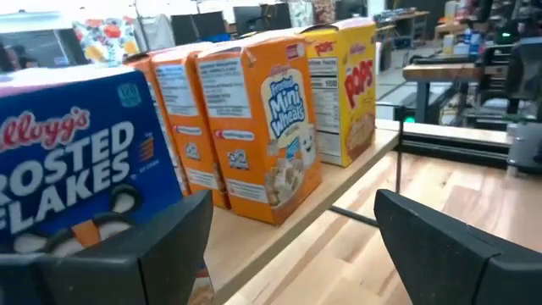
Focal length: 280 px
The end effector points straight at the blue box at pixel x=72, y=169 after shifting 8.1 cm to the left and 1.7 cm up.
